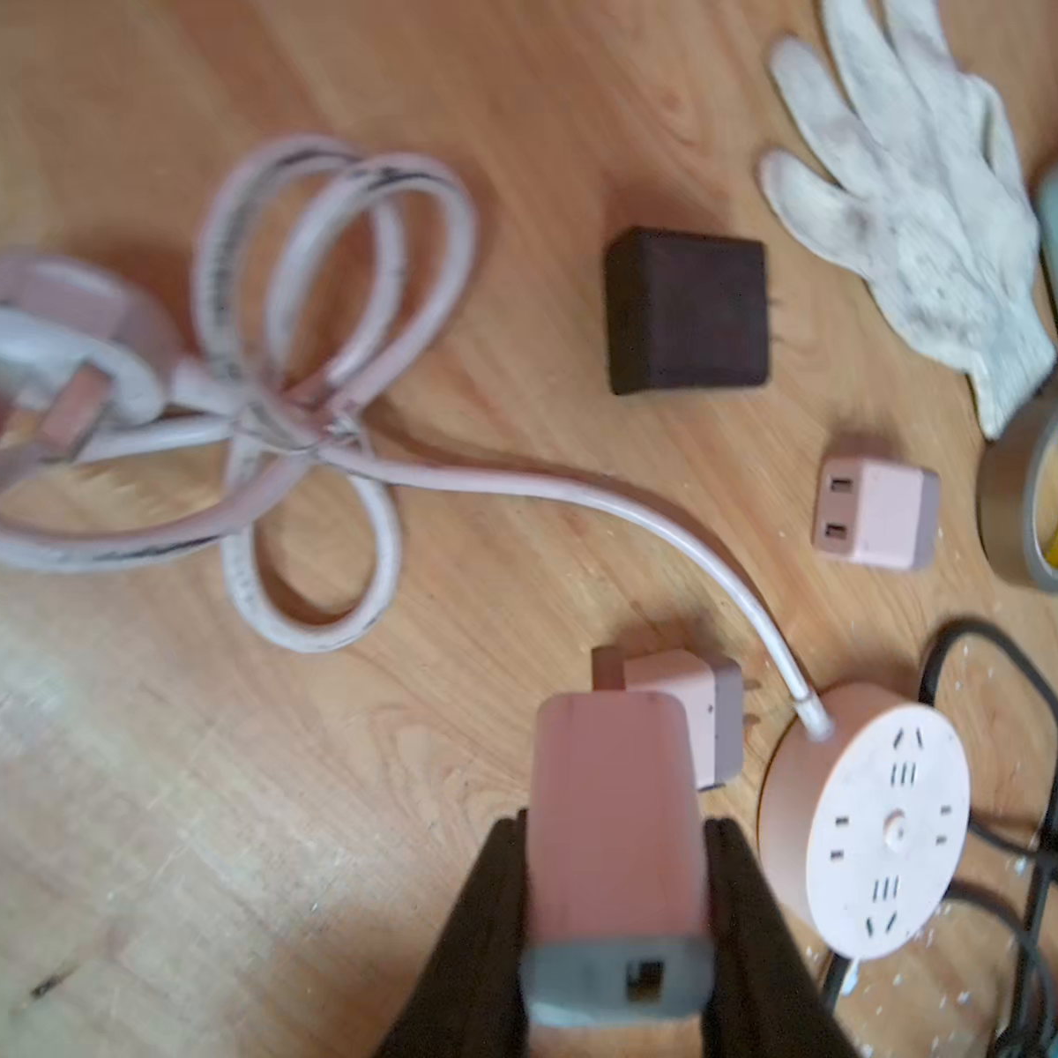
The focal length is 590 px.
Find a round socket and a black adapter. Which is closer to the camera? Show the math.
Round socket: at (867, 816), depth ≈ 23.9 cm
Black adapter: at (687, 310), depth ≈ 18.7 cm
Comparison: 18.7 < 23.9
Closer to the camera: black adapter
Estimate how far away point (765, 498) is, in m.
0.24
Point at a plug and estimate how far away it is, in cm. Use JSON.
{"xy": [609, 788], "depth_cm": 8.3}
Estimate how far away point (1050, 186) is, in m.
0.29
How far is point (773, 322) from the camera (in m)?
0.24
